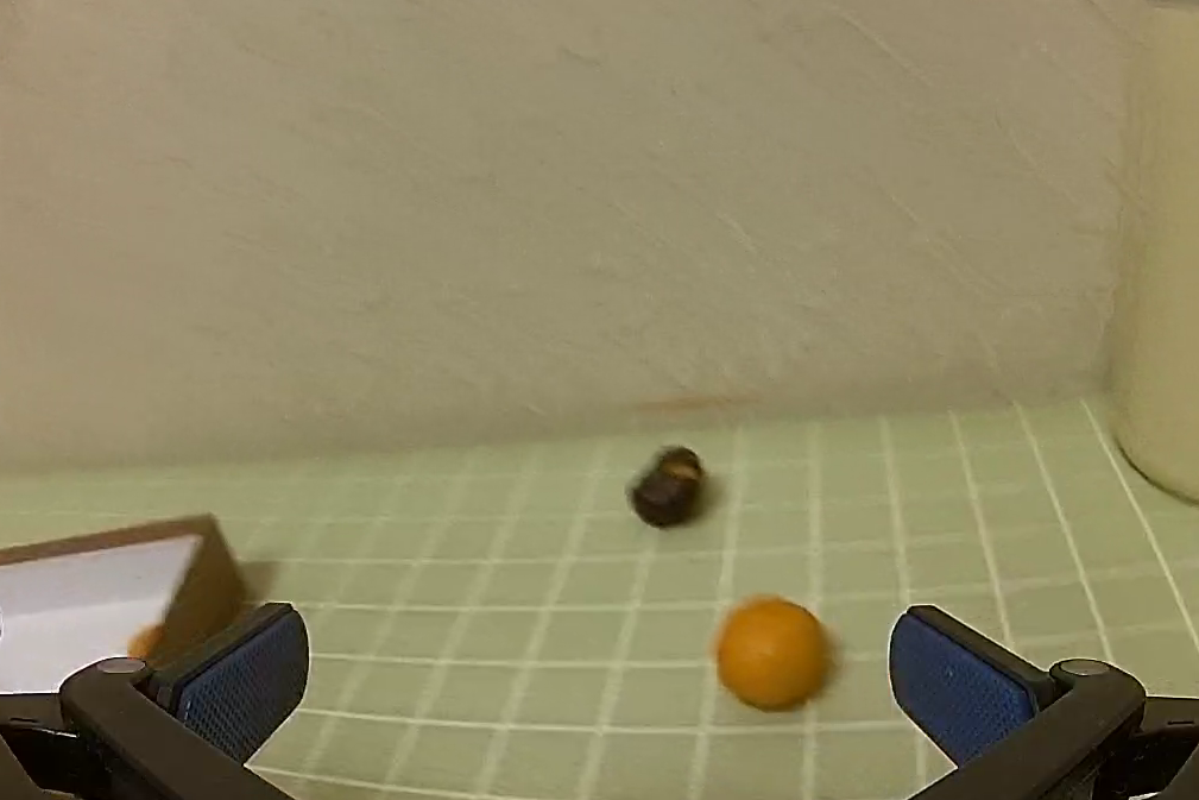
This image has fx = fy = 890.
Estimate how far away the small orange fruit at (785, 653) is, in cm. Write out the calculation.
Actual span ≈ 3.9 cm
Opposite edges: (715, 653), (827, 653)
Span in the image = 827 - 715 = 112 px
Distance = focal length × actual span / span in the image = 890 × 3.9 / 112 = 31.0 cm
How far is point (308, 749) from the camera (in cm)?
32.2
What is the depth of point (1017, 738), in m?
0.075
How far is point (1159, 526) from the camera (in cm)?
33.6
